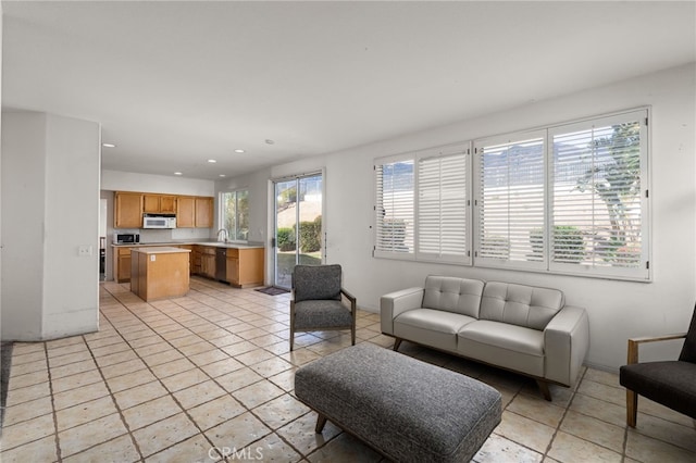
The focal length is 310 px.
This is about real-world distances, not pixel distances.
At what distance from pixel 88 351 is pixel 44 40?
2892 mm

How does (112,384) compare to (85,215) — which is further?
(85,215)

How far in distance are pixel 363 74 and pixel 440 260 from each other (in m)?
2.40

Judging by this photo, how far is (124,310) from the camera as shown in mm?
4891

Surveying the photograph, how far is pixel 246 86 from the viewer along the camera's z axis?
2928 mm

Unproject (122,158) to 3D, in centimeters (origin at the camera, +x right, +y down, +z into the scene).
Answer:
(-430, -140, 596)

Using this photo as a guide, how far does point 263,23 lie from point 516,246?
10.2 ft

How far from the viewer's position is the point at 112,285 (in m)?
6.89

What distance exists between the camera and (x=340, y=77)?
2748 millimetres

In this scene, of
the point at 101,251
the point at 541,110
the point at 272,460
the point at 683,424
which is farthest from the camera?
the point at 101,251

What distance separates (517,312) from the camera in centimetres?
301

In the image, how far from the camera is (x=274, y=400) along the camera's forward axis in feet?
7.83

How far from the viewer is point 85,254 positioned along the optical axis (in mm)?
3844

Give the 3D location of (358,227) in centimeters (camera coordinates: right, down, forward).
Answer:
(17, -6, 505)

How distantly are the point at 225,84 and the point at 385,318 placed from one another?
2.80 metres

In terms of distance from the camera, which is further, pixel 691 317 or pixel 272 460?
pixel 691 317

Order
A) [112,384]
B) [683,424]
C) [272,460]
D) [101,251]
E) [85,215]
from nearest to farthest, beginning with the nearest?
1. [272,460]
2. [683,424]
3. [112,384]
4. [85,215]
5. [101,251]

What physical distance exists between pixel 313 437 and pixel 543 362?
5.88ft

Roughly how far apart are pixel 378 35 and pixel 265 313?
3.95 m

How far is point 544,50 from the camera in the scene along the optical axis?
232cm

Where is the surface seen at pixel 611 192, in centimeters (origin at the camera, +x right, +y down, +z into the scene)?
(238, -35, 283)

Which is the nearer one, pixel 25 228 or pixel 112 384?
pixel 112 384

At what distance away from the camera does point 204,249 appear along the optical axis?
7891 mm
